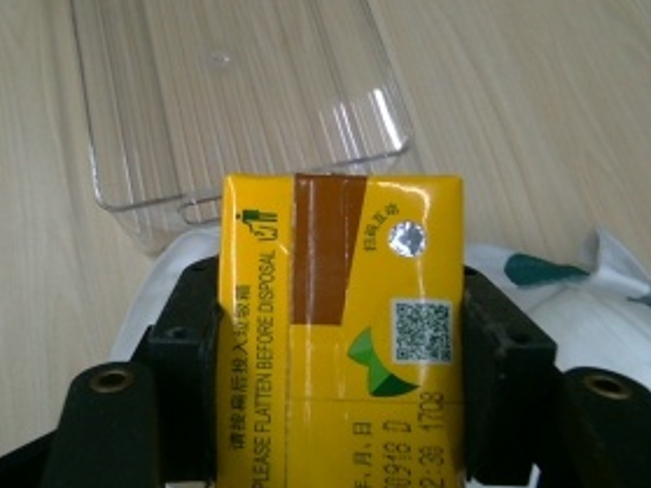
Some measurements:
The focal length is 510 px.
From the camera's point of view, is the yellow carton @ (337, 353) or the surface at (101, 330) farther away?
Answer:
The surface at (101, 330) is more distant.
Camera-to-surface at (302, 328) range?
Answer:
It's 0.08 meters away.
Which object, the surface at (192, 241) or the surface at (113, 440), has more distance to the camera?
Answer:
I think the surface at (192, 241).
